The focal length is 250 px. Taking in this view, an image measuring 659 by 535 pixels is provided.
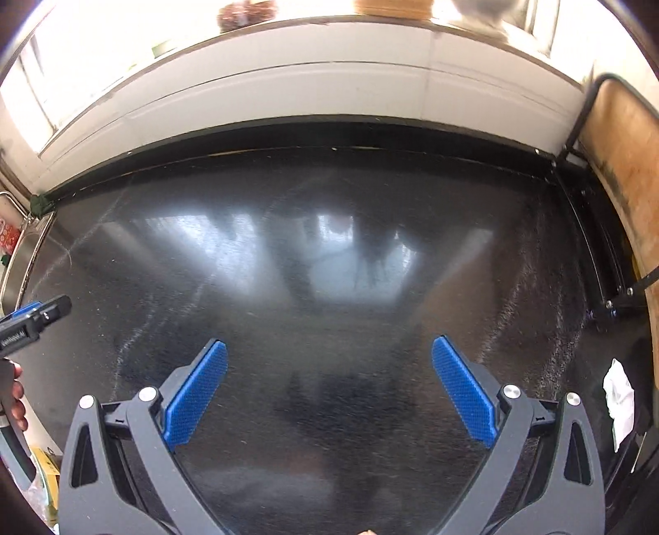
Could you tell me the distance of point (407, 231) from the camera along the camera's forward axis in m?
0.235

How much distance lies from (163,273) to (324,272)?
0.578 feet

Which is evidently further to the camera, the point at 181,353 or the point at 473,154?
the point at 473,154

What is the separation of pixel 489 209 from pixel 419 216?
92 mm

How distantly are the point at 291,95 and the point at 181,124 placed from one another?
177 millimetres

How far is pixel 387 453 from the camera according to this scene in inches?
5.86

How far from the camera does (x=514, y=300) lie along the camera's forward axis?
19.5 centimetres

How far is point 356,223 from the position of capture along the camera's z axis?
242 mm

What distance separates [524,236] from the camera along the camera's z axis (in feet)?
0.742

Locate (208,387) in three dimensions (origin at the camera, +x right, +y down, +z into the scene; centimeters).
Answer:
(-5.1, 4.9, 8.7)

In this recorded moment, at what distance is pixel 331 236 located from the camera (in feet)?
0.778

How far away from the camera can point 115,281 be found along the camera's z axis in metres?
0.231

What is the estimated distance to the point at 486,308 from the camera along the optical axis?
0.639 ft

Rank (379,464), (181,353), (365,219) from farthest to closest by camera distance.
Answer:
1. (365,219)
2. (181,353)
3. (379,464)

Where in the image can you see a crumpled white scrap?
(619, 401)

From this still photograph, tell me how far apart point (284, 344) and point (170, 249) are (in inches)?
6.86

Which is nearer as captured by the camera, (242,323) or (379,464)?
(379,464)

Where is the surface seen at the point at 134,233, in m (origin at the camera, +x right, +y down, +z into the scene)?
(-0.268, -0.048, 0.263)
